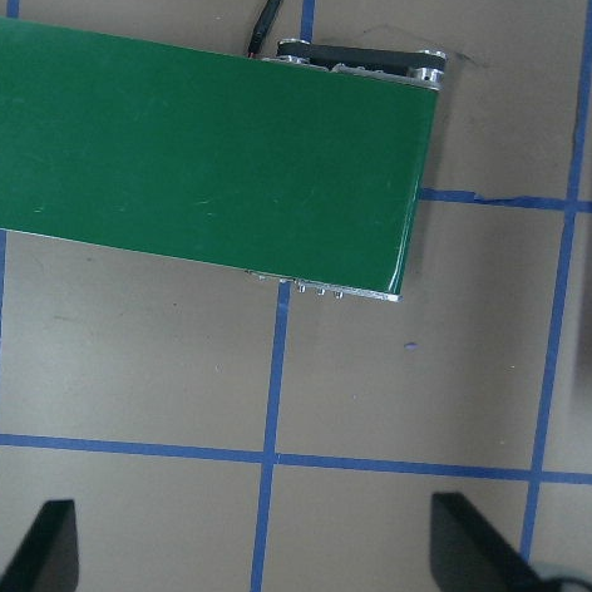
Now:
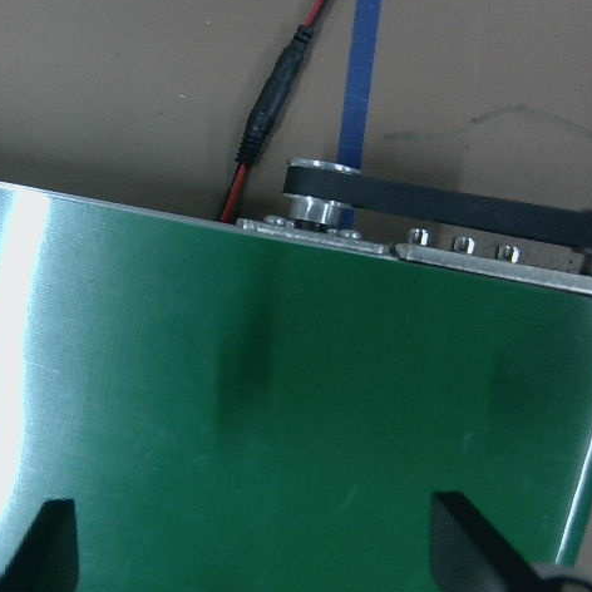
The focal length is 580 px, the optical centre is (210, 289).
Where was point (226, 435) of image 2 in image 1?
[259, 159]
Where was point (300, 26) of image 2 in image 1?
out of view
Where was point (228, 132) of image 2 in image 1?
[243, 36]
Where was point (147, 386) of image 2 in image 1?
[221, 137]
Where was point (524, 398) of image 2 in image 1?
[388, 134]
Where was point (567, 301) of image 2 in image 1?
[403, 90]
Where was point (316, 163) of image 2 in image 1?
[293, 40]
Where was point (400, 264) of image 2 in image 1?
[333, 75]
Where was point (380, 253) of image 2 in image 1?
[325, 72]
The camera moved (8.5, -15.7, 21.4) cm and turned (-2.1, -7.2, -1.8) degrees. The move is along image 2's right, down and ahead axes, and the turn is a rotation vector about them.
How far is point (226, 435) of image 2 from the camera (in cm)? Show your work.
Match in image 1: (259, 159)
Lens distortion: small
With the camera's turn undone = (259, 159) rotated by (2.1, 7.2, 1.8) degrees = (339, 137)
Disparity in y = 137 − 435 = -298 px
Pixels from centre = 137 − 289 = -152 px
Depth = (focal length × move down − pixels from centre × move ahead) ÷ disparity = (580 × (-15.7) − (-152) × 21.4) ÷ (-298) = (-9106 − (-3252.8)) ÷ (-298) = -5853.2 ÷ (-298) = 19.6 cm
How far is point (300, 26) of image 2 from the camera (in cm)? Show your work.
Match in image 1: out of view, so can't triangulate
Estimated depth ≈ 23.4 cm
